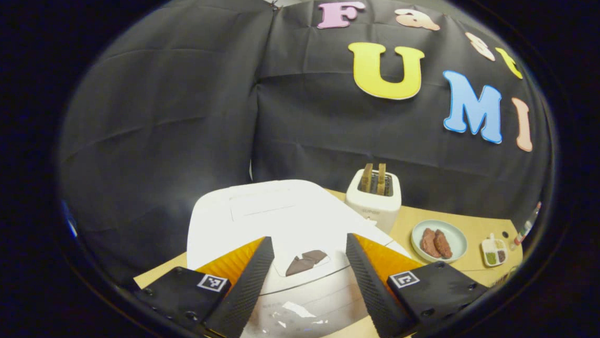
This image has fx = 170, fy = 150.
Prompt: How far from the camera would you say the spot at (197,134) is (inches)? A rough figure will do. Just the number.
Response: 26

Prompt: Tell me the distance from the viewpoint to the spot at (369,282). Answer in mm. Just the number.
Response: 74

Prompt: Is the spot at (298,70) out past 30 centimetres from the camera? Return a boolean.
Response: True

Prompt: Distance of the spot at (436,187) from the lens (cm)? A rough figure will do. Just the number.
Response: 54

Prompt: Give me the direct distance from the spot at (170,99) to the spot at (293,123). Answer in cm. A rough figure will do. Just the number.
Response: 61

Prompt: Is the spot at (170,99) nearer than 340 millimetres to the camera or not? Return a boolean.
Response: False

